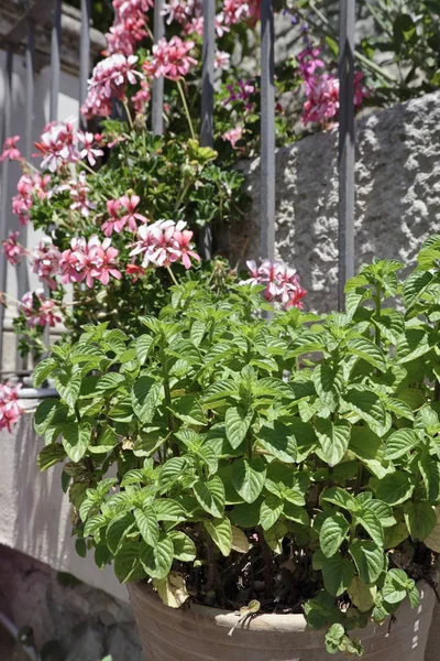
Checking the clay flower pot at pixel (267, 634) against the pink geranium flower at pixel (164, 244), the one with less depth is the clay flower pot.
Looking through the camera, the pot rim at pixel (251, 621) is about 1.00m away.
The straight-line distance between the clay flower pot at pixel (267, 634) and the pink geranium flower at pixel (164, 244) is 0.60m.
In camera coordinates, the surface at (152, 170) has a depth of 1.61m.
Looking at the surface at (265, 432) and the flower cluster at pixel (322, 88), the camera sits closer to the surface at (265, 432).
